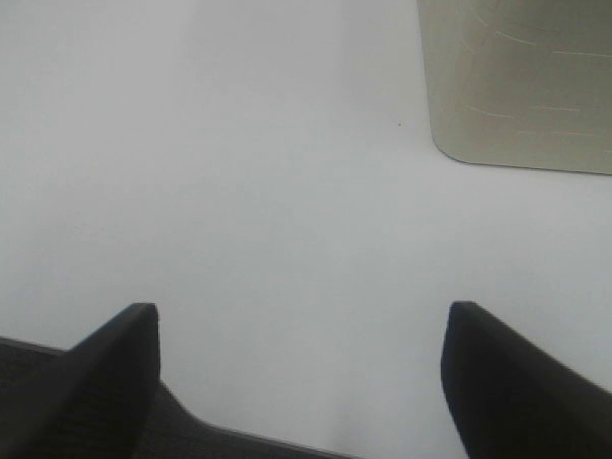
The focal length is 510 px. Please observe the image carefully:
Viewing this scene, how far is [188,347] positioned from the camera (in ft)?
1.088

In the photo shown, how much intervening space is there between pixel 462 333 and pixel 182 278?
0.275m

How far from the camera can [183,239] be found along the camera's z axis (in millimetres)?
373

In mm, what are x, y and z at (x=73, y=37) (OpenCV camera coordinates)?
(-224, -185, 484)

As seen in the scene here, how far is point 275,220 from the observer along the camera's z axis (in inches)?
15.10

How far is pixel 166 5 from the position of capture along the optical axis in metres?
0.513

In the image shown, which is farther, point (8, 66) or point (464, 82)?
point (8, 66)

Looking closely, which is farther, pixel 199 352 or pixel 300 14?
pixel 300 14

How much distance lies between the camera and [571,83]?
12.87 inches

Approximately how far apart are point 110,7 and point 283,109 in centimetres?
22.4

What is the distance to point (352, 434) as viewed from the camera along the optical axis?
30.7 cm

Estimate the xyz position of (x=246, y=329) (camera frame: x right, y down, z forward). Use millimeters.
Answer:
(-39, 66, 339)

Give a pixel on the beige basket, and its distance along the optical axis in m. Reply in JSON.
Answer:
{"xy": [524, 73], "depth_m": 0.325}

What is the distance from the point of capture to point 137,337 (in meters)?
0.104

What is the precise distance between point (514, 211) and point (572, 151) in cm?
6.2

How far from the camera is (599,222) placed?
390 millimetres

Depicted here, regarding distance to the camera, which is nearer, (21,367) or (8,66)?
(21,367)

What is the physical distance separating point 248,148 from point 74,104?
0.160 meters
